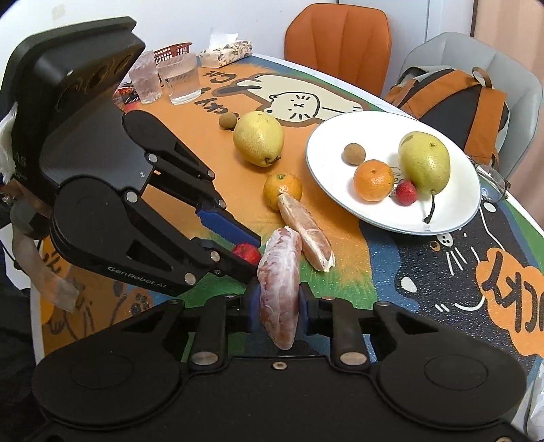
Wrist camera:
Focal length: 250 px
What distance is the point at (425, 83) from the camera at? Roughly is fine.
52 centimeters
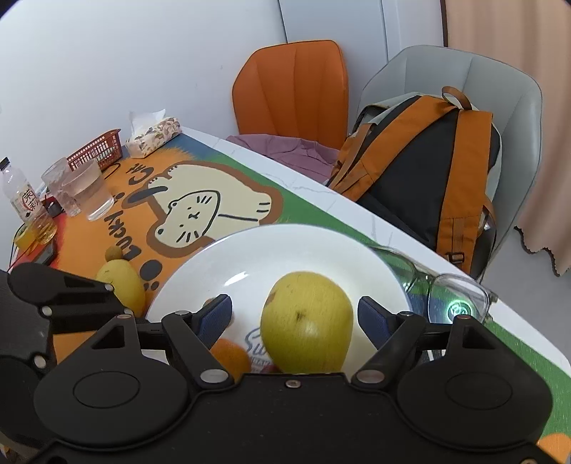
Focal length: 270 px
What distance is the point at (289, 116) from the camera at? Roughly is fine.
98 centimeters
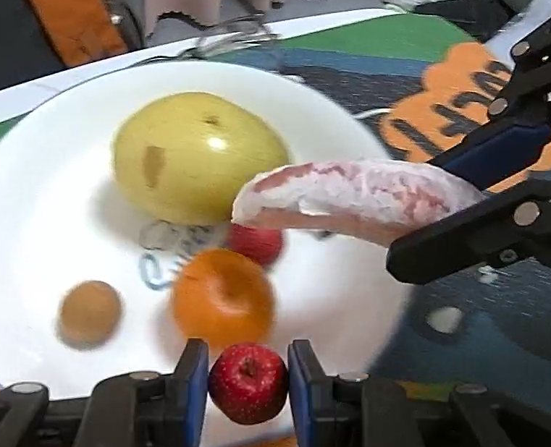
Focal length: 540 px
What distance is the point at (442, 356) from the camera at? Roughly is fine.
24 centimeters
